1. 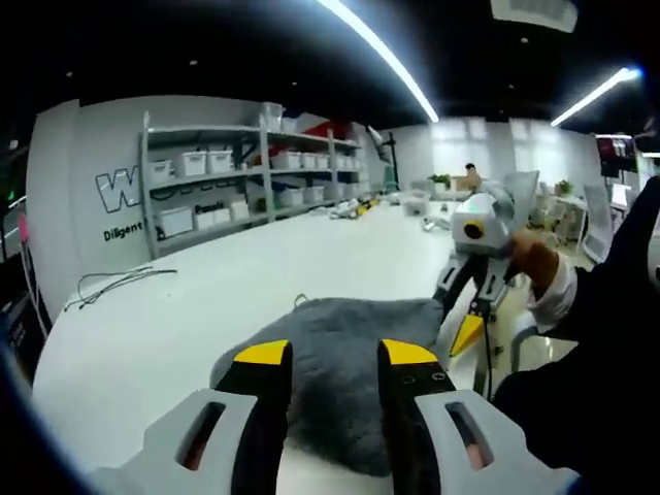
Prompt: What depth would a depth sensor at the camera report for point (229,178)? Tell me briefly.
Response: The depth of point (229,178) is 8.9 ft.

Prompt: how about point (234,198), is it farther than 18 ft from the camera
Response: No

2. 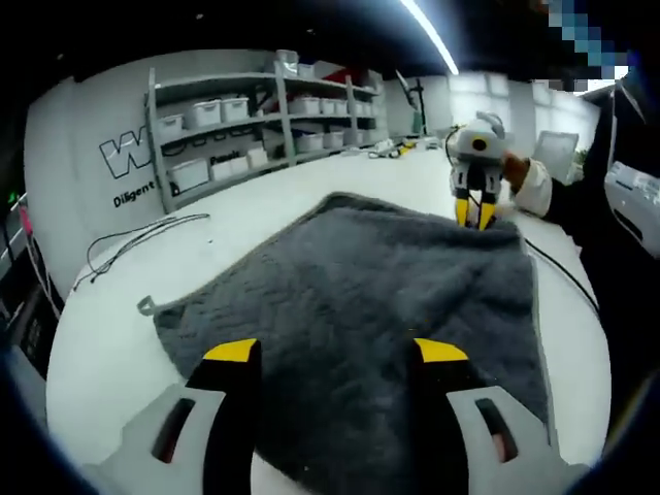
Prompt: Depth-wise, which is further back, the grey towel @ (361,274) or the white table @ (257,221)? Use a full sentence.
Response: Of the pair the grey towel @ (361,274) and the white table @ (257,221), the one farther out is the white table.

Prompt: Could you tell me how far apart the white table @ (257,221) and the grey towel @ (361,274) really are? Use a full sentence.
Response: A string stretched from the white table @ (257,221) to the grey towel @ (361,274) would measure 0.9 ft.

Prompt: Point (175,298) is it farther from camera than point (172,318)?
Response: Yes

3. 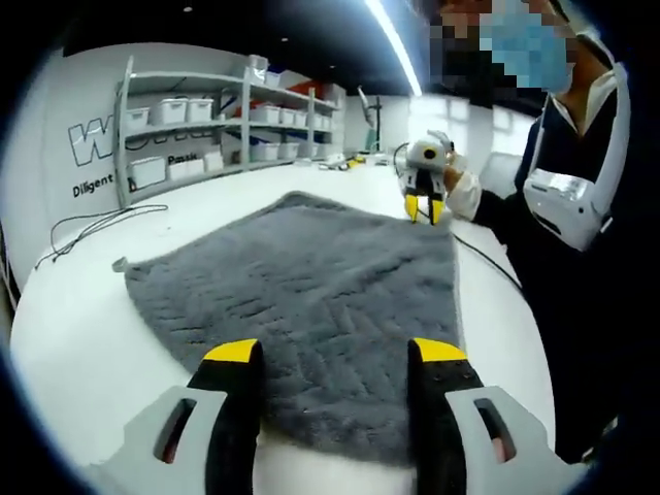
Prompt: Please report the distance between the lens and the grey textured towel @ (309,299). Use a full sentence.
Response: The camera is separated from the grey textured towel @ (309,299) by 0.6 ft.

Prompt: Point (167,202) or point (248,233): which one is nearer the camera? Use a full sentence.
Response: Of point (167,202) and point (248,233), the one in front from the camera's view is point (248,233).

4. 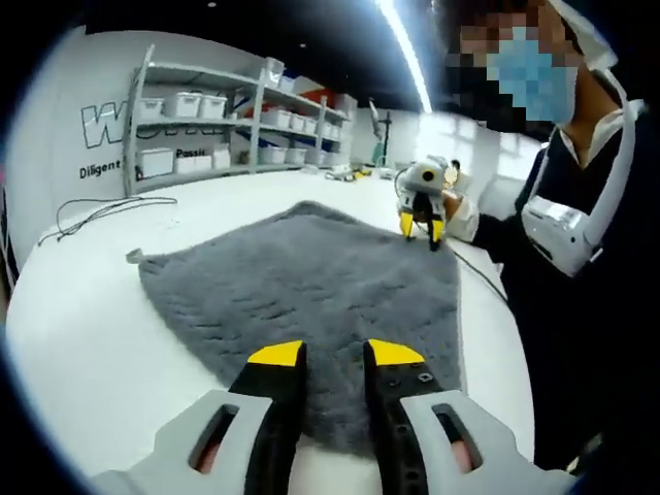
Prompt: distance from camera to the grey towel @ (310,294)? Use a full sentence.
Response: From the viewpoint of this photo, the grey towel @ (310,294) is 0.7 ft away.

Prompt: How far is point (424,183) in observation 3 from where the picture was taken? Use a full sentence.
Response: In camera coordinates, point (424,183) in observation 3 has a depth of 1.3 ft.

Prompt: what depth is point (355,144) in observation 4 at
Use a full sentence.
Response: Measured from the camera, point (355,144) in observation 4 is 18.1 ft away.

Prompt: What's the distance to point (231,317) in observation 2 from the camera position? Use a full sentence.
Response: The z-distance from the camera to point (231,317) in observation 2 is 0.6 ft.

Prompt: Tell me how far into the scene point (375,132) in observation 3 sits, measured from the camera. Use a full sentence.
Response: From where the picture was taken, point (375,132) in observation 3 is about 6.9 ft away.

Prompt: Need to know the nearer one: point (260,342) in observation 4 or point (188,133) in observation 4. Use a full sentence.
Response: Between point (260,342) in observation 4 and point (188,133) in observation 4, the one closer to the camera is point (260,342) in observation 4.

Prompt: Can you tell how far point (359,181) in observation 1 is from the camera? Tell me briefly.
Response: Point (359,181) in observation 1 sits 16.1 ft from the camera.

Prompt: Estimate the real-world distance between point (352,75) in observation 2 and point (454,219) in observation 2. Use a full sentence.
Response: The Euclidean distance from point (352,75) in observation 2 to point (454,219) in observation 2 measures 17.0 ft.

